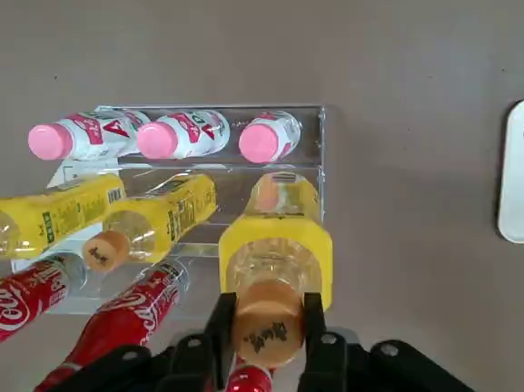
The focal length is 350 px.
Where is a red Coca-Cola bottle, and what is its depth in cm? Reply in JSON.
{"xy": [31, 291], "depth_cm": 39.0}
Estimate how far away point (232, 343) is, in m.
0.132
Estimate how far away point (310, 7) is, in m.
0.517
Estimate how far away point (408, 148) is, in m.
0.542
